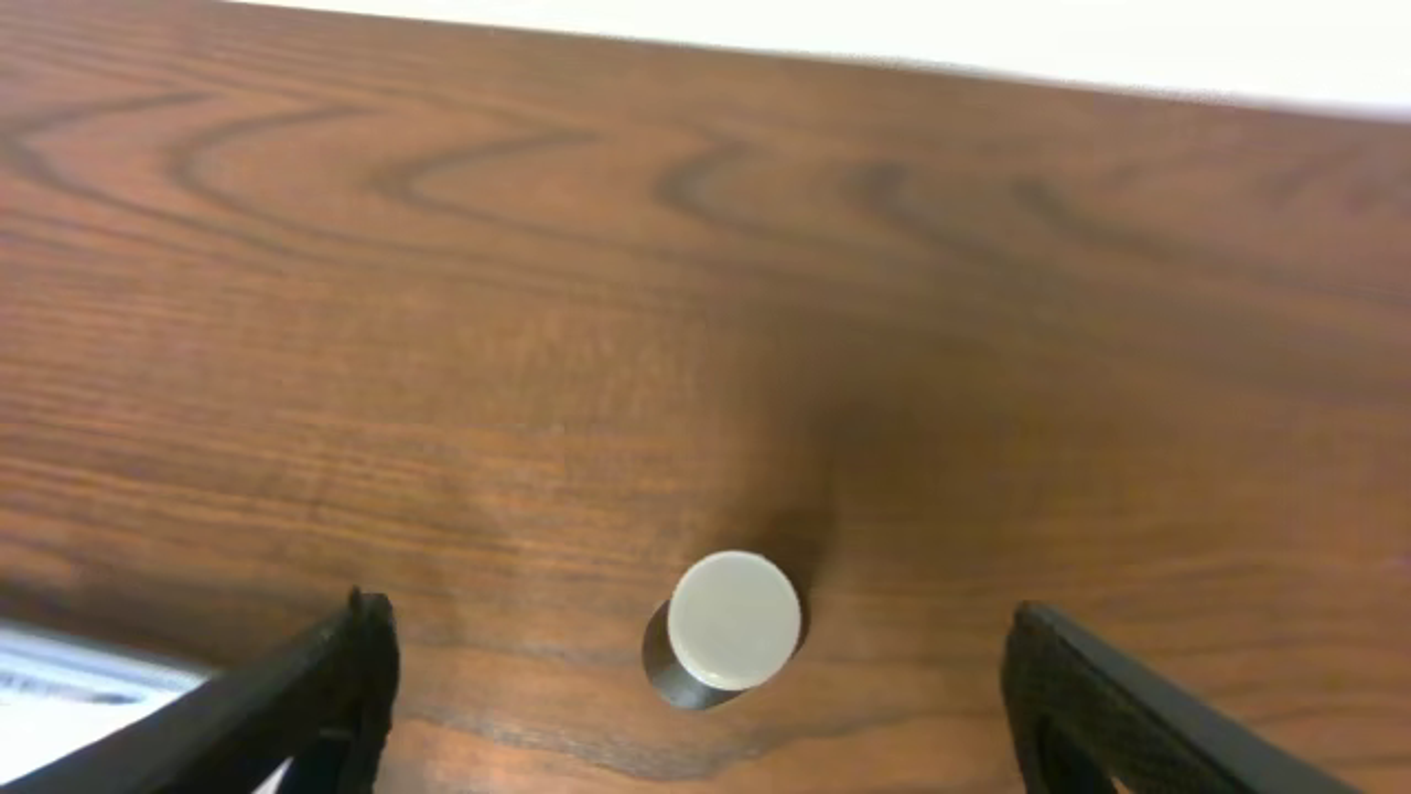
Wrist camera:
**Before the grasp: does the white cap fit within a 1 cm grip aperture? (Y/N)**
N.

**How far does the white cap lie from the point of view of this shot? Roughly is fine.**
16 cm.

